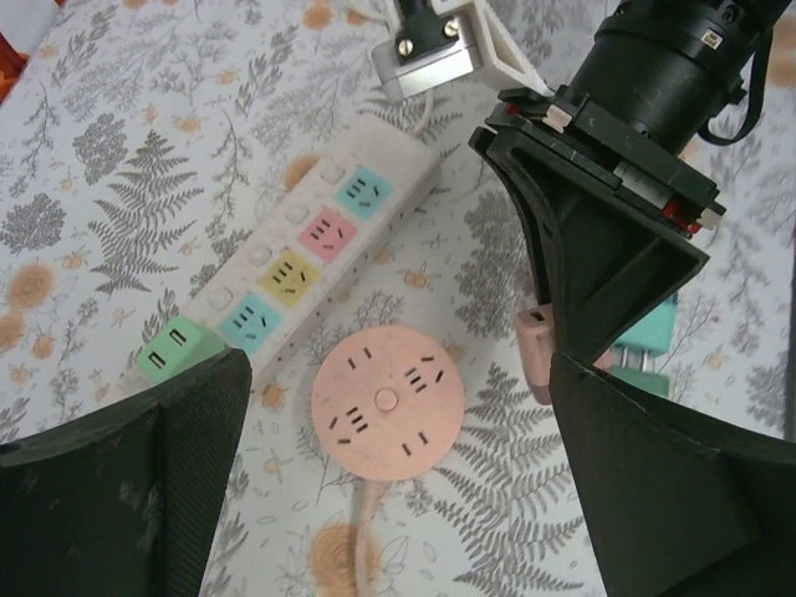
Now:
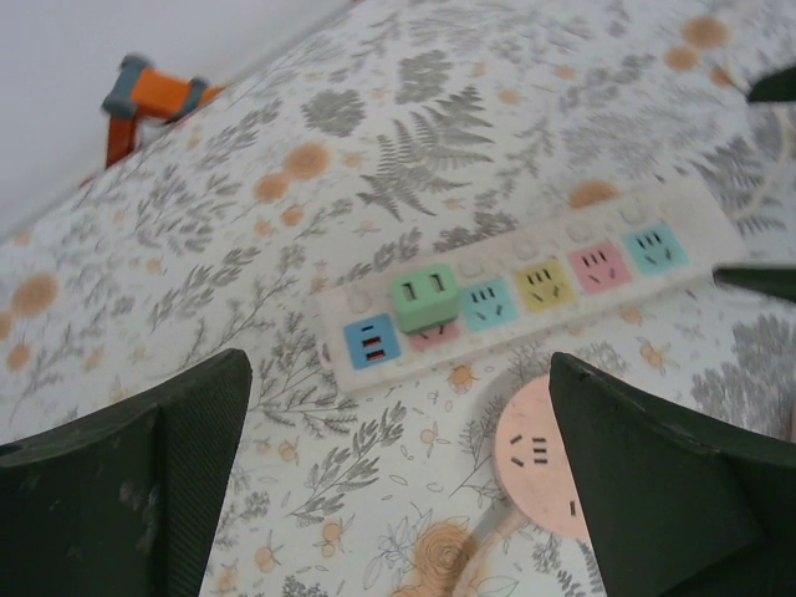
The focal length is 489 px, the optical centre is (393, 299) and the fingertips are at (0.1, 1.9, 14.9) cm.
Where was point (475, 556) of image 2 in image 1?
[358, 540]
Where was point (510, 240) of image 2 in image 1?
[244, 254]
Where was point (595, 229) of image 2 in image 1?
[308, 204]
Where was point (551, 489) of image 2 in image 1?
[383, 445]
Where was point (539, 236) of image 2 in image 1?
[266, 237]
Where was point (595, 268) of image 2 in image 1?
[324, 237]
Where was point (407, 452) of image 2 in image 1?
[261, 491]
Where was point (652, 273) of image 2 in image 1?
[370, 213]
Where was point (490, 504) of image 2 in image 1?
[352, 487]
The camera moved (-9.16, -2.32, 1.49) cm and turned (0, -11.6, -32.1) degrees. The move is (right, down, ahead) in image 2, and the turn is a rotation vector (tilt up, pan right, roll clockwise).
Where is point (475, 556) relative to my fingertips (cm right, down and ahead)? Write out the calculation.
In image 1: (358, 540)
Lens distortion: small
Corrected for the turn = (358, 540) rotated by (0, 11.6, 32.1) degrees = (331, 507)
Shift in x = 331 - 475 = -144 px
Pixels from centre = 331 - 393 = -62 px
Depth = (focal length * move right - pixels from centre * move ahead) / shift = (489 * (-9.16) - (-62) * 1.49) / (-144) = (-4479.24 - (-92.38)) / (-144) = -4386.86 / (-144) = 30.5 cm
Right of the camera: about 5.2 cm
Down from the camera: about 16.2 cm
From the fingertips = (right, down, depth) - fingertips = (5.2, 16.2, 30.5) - (0.1, 1.9, 14.9) = (5.1, 14.3, 15.6) cm
Is that point where the fingertips would close? no
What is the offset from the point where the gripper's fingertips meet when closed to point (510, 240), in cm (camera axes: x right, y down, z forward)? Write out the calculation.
In image 1: (244, 254)
Lens distortion: small
Corrected for the turn = (244, 254) rotated by (0, 11.6, 32.1) degrees = (387, 212)
Shift in x = 387 - 510 = -123 px
Pixels from centre = 387 - 393 = -6 px
Depth = (focal length * move right - pixels from centre * move ahead) / shift = (489 * (-9.16) - (-6) * 1.49) / (-123) = (-4479.24 - (-8.94)) / (-123) = -4470.3 / (-123) = 36.3 cm
Right of the camera = (x - centre x) * depth / focal length = (510 - 393) * 36.3 / 489 = 8.7 cm
Down from the camera = (y - centre y) * depth / focal length = (240 - 299) * 36.3 / 489 = -4.4 cm
From the fingertips = (right, down, depth) - fingertips = (8.7, -4.4, 36.3) - (0.1, 1.9, 14.9) = (8.6, -6.3, 21.4) cm
Is that point where the fingertips would close? no
